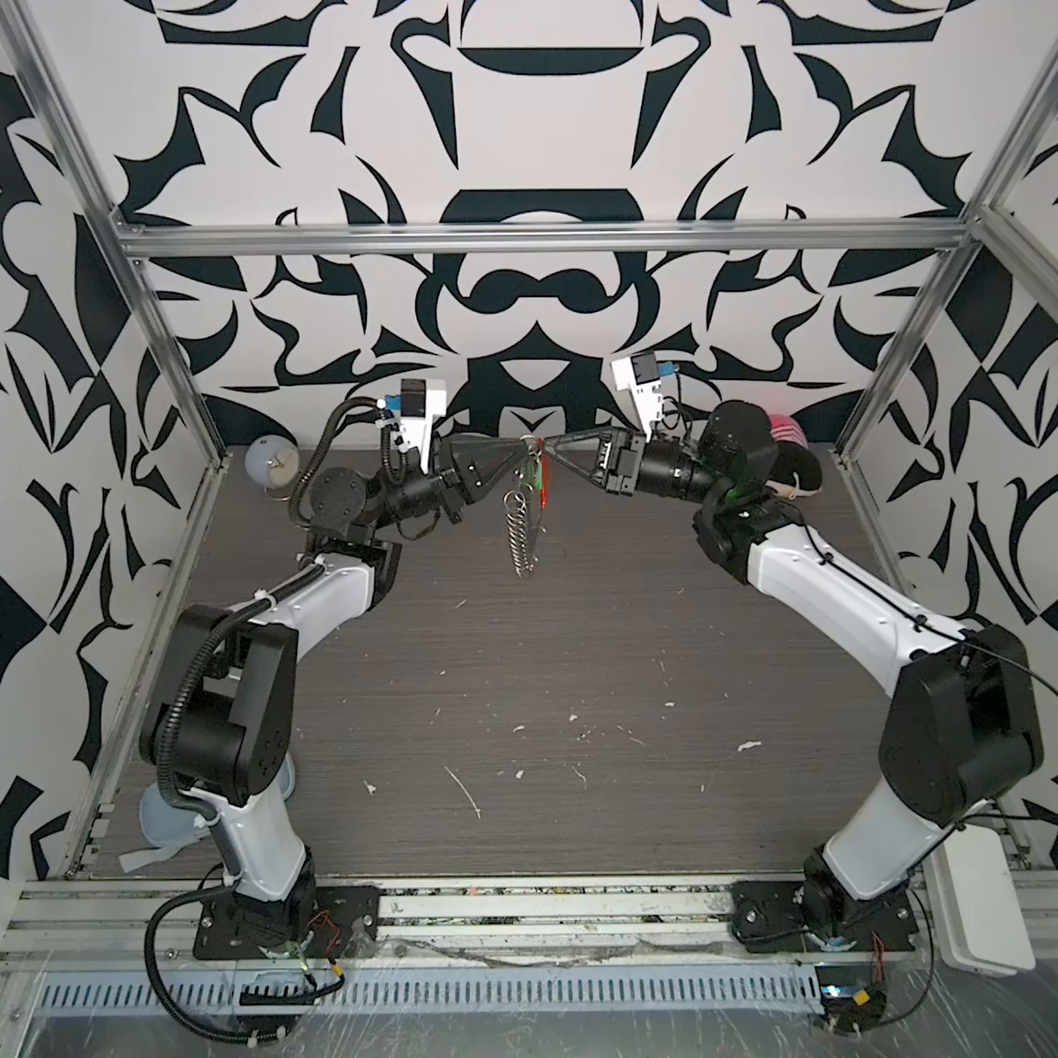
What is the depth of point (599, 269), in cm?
102.7
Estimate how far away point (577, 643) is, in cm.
99.2
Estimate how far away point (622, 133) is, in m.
0.87
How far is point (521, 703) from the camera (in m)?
0.93
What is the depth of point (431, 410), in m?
0.67
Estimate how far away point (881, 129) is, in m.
0.87
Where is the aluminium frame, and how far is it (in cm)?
(145, 238), 95.1 cm
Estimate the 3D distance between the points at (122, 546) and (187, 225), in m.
0.48
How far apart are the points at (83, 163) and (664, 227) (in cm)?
78.9
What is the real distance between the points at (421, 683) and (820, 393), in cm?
86.4
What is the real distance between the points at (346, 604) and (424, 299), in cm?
58.7
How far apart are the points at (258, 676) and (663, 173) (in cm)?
82.3
